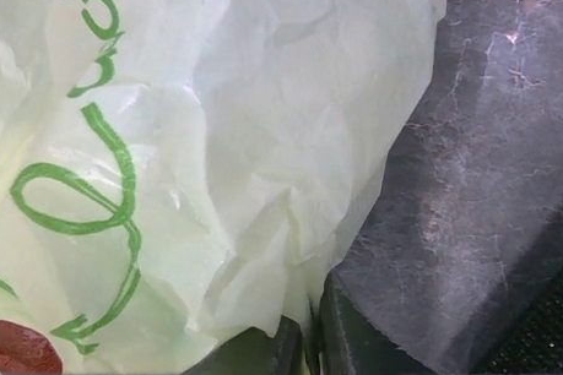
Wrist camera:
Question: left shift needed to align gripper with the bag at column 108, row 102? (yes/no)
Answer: yes

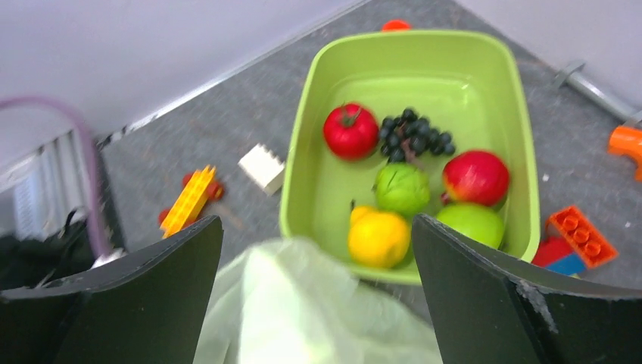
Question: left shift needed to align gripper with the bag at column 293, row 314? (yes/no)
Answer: yes

